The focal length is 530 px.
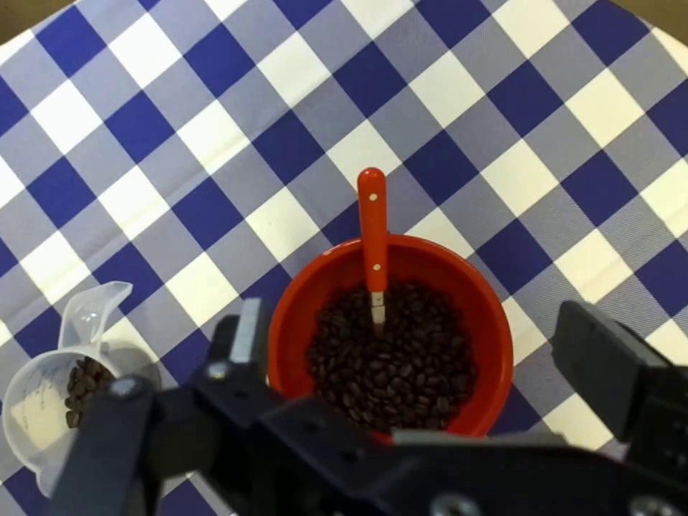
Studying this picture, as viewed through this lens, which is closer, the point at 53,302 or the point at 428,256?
the point at 428,256

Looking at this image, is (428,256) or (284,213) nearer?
(428,256)

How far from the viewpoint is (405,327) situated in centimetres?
39.2

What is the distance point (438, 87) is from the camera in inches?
15.98

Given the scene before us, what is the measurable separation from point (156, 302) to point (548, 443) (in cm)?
35.3

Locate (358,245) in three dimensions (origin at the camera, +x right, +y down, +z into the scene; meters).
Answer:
(0.009, -0.008, 0.351)

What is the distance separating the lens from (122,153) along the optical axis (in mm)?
399

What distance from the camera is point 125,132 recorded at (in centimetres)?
39.9

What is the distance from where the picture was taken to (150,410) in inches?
3.94

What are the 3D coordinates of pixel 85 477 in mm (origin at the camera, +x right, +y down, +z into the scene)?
(-42, 36, 83)

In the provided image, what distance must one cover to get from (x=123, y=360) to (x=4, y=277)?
0.118 metres

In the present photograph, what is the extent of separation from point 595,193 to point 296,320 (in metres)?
0.244

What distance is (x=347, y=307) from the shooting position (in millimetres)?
396

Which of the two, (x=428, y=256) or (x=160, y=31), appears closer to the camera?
(x=428, y=256)

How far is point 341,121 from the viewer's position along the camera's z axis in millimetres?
404

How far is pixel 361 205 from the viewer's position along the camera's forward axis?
1.073 feet

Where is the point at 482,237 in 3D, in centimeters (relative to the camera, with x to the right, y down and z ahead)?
(10.5, -1.6, 40.9)

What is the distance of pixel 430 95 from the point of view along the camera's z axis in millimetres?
406

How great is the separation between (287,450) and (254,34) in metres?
0.379

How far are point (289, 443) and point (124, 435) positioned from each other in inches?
1.21

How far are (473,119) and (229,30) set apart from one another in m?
0.198
